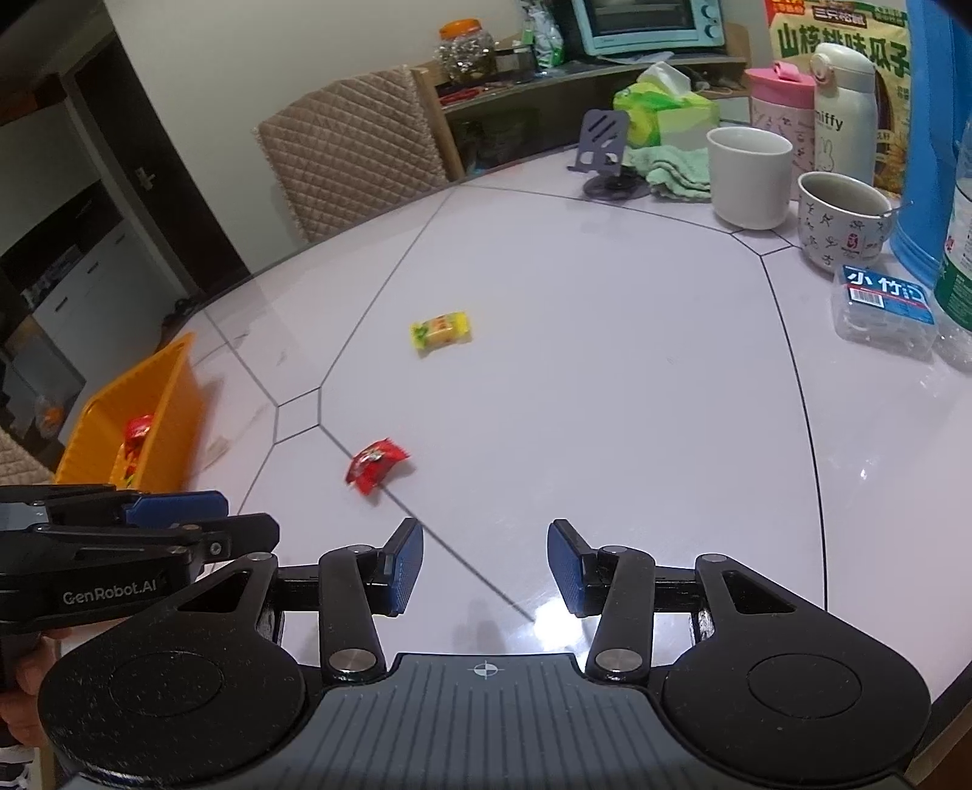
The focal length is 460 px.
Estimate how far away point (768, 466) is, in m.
0.218
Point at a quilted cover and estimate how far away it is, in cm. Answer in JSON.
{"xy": [352, 149], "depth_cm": 99.3}
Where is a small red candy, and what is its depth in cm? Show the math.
Position in the image: (369, 467)
Edges: (353, 482), (395, 444)
Size in pixels = sqrt((395 - 353)**2 + (482 - 444)**2) = 57 px
True size ~ 3.7 cm
Depth = focal length * true size / size in pixels = 460 * 3.7 / 57 = 29.9 cm
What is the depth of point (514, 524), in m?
0.245
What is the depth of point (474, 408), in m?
0.308
